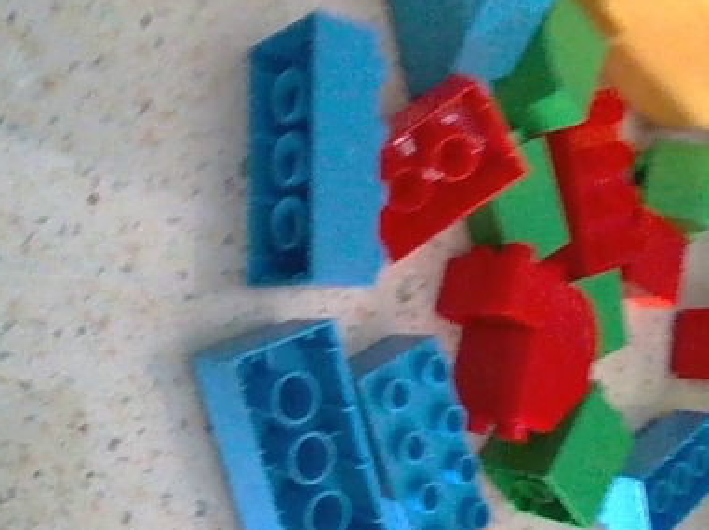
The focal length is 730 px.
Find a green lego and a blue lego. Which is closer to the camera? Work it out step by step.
Green lego: pixel (555, 475), depth ≈ 22.8 cm
Blue lego: pixel (319, 131), depth ≈ 16.8 cm
Comparison: 16.8 < 22.8
Closer to the camera: blue lego
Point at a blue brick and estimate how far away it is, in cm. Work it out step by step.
Location: (278, 387)
Edges: (230, 478), (367, 437)
Apparent size = √((367 − 230)² + (478 − 437)²) = 143 px
True size ≈ 3.6 cm
Distance = focal length × true size / apparent size = 730 × 3.6 / 143 = 18.4 cm
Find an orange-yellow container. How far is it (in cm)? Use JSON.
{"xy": [704, 6], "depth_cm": 21.5}
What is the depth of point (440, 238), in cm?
23.5
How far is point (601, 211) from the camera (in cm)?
25.8
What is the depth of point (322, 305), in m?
0.208
